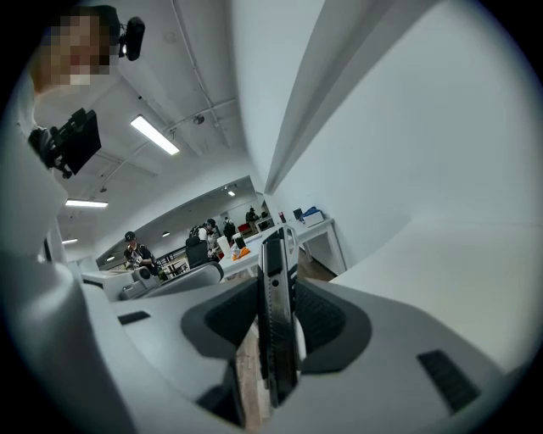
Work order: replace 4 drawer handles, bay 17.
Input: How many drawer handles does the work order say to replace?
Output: 4 drawer handles
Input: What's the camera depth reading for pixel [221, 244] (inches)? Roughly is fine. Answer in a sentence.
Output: The range from the camera to pixel [221, 244] is 42 inches.
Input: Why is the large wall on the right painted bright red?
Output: The wall on the right isn't red; it is white.
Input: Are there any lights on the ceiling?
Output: Yes, there are.
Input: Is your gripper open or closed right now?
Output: It is closed around an object held between its jaws.
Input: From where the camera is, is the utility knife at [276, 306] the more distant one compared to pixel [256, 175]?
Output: no
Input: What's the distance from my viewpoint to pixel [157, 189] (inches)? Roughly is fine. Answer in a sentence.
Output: Measured from the camera, pixel [157, 189] is 119 inches away.
